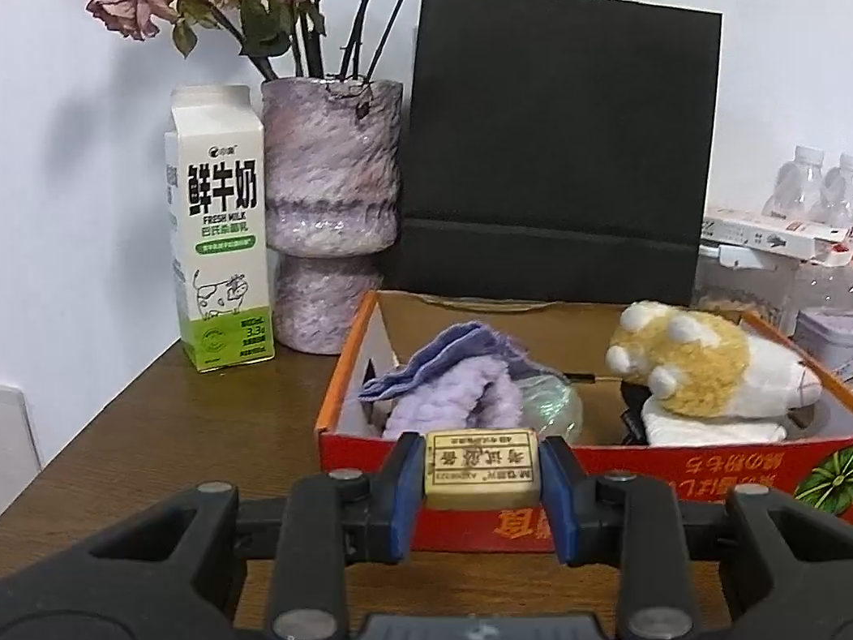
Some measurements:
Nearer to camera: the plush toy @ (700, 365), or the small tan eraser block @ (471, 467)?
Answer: the small tan eraser block
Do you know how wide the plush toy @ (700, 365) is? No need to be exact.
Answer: about 6 cm
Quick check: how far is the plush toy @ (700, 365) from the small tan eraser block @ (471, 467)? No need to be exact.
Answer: about 21 cm
